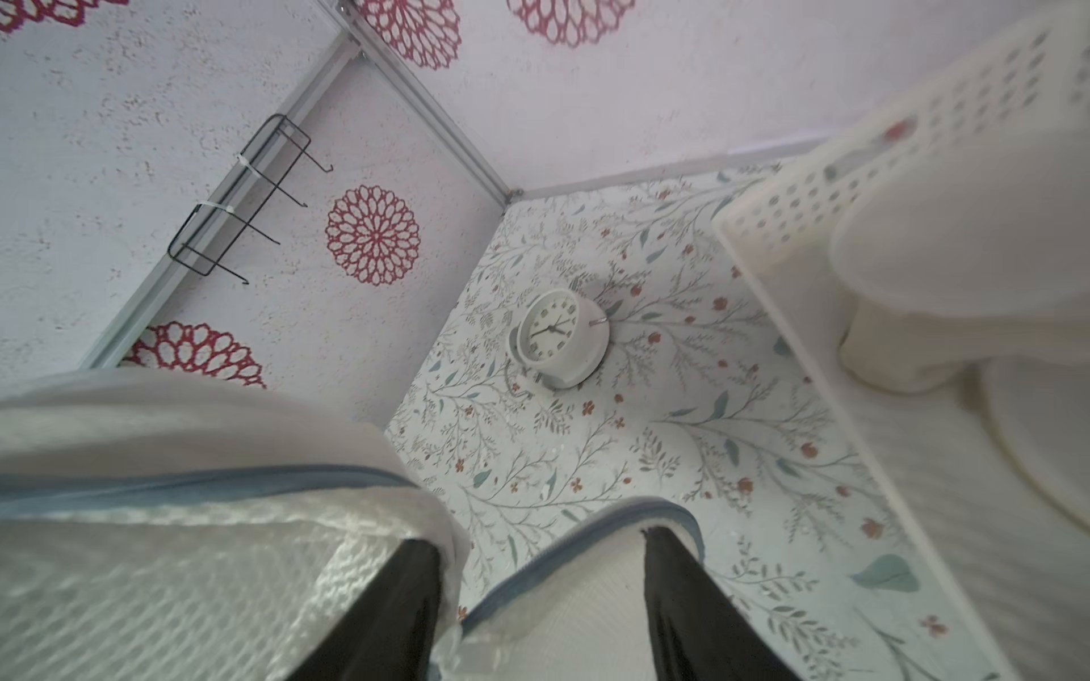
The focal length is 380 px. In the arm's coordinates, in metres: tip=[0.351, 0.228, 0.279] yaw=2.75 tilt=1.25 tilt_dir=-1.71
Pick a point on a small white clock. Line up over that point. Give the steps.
Small white clock: at (558, 336)
Spot straight below the gripper: (774, 632)
Offset right in the image ≈ -0.135 m
Offset up in the image ≈ 0.273 m
Image right, in the arm's axes = (cos(yaw), sin(yaw)) = (cos(2.75), sin(2.75)) = (-0.924, 0.382)
Image up, in the arm's axes = (-sin(yaw), cos(yaw)) = (-0.382, -0.924)
Move = offset right × image right + offset up × image up = -0.135 × (-0.924, 0.382) + 0.273 × (-0.382, -0.924) = (0.020, -0.304) m
Goal = tip + move = (0.351, 0.228) + (0.020, -0.304) = (0.371, -0.076) m
Length of the move = √(0.020² + (-0.304)²) = 0.305 m
Lined up already (within 0.02 m)? 0.305 ≥ 0.02, so no
